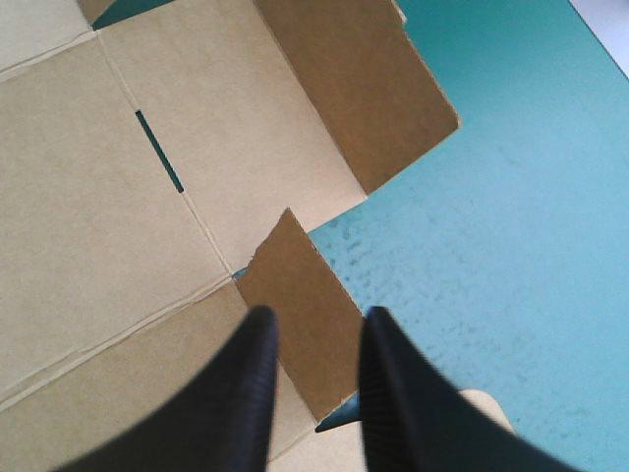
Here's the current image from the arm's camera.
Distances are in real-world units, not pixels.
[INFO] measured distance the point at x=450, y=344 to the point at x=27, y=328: 24.4 centimetres
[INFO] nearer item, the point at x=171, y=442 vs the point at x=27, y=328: the point at x=171, y=442
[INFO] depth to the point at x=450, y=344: 30.8 centimetres
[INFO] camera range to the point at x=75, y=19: 30.4 centimetres
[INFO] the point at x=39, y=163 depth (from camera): 28.0 centimetres
